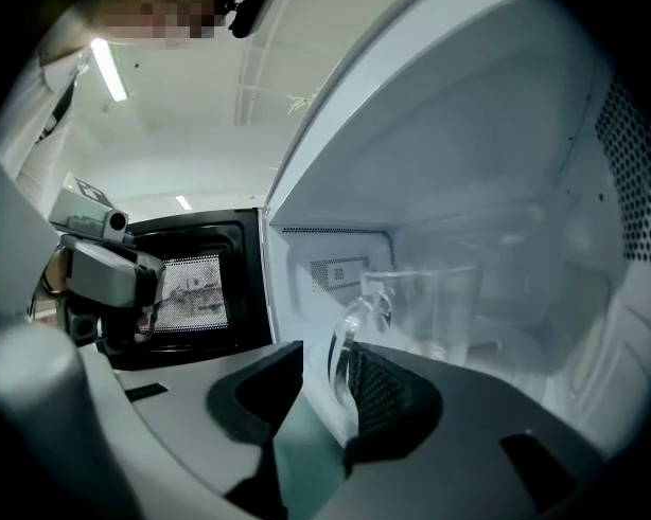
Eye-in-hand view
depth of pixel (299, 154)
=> Roughly 10.0 centimeters.
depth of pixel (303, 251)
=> Roughly 23.6 centimeters.
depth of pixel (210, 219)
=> Roughly 19.0 centimeters.
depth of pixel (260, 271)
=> Roughly 21.7 centimeters.
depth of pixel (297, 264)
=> Roughly 23.1 centimeters.
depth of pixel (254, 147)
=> Roughly 219.1 centimeters.
